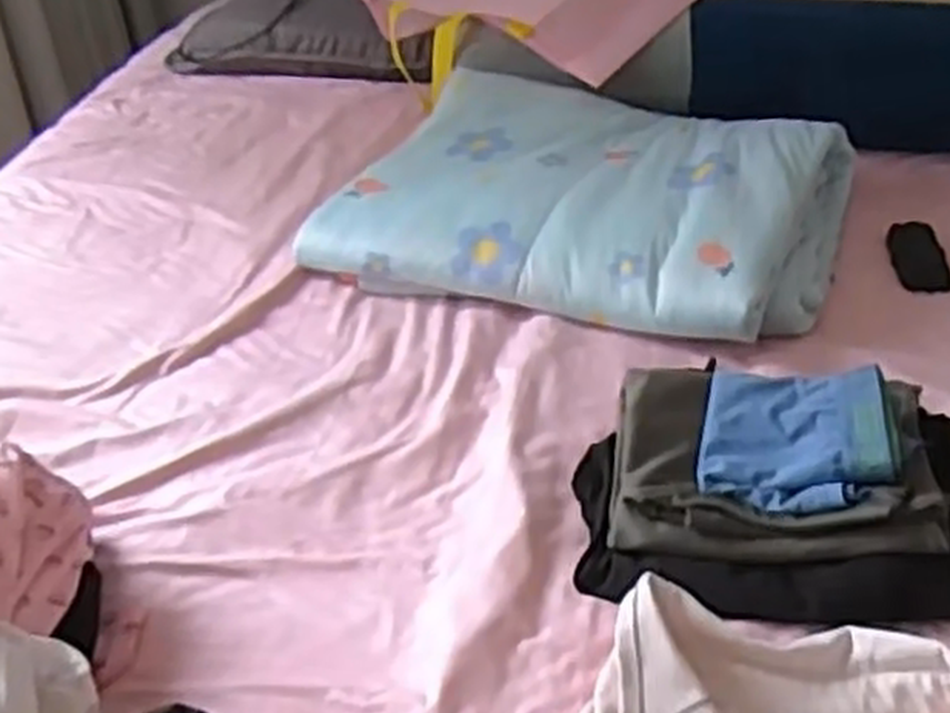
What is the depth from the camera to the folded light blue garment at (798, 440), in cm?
81.3
